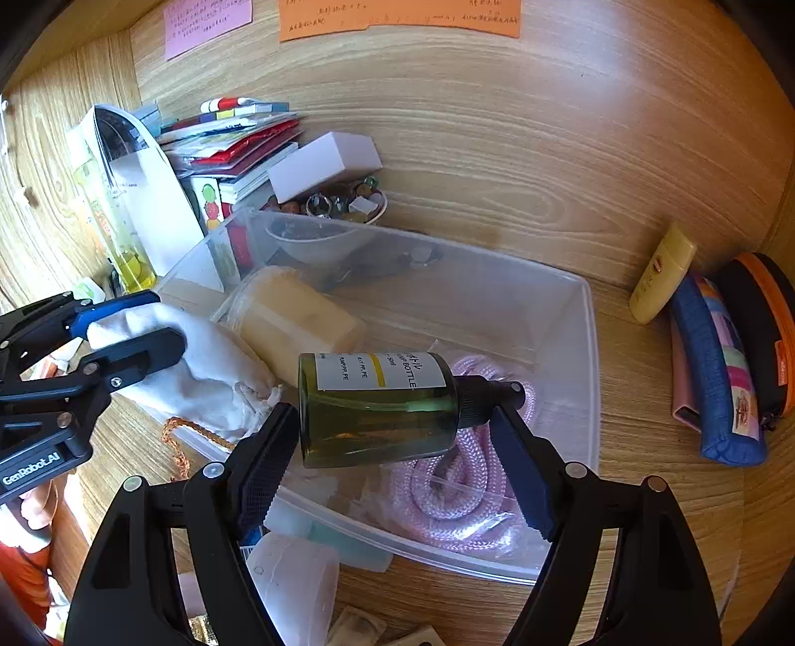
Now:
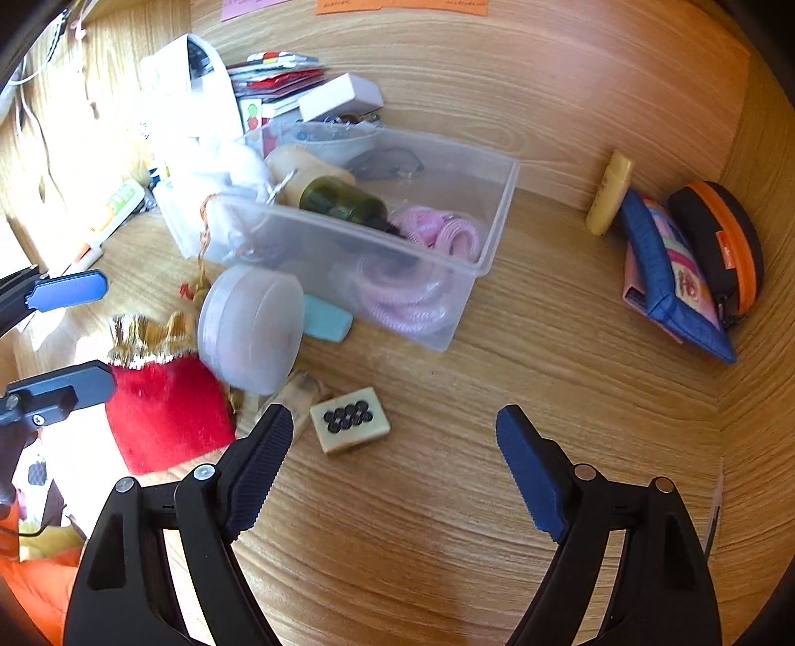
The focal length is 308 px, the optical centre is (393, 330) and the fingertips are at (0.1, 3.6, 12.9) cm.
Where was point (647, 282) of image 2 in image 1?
[705, 415]
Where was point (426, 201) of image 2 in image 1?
[455, 320]
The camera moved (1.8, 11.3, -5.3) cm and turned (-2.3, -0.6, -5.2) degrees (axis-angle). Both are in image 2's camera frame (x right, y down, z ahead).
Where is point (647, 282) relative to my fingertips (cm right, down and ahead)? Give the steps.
In image 1: (705, 415)
Lens distortion: too large to triangulate
Depth by eye ≈ 17.7 cm
Right of the camera ≈ 19.9 cm
Down from the camera ≈ -3.7 cm
From the fingertips = (right, down, depth) − fingertips = (19.9, -3.7, 17.7) − (0.1, 3.6, 12.9) = (19.8, -7.3, 4.8) cm
Is that point where the fingertips would close? no
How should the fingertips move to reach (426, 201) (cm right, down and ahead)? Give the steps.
In image 1: (455, 320)
Lens distortion: too large to triangulate
Depth by eye ≈ 27.8 cm
Right of the camera ≈ 3.2 cm
Down from the camera ≈ -12.4 cm
From the fingertips = (right, down, depth) − fingertips = (3.2, -12.4, 27.8) − (0.1, 3.6, 12.9) = (3.1, -16.0, 14.9) cm
Is that point where the fingertips would close? no
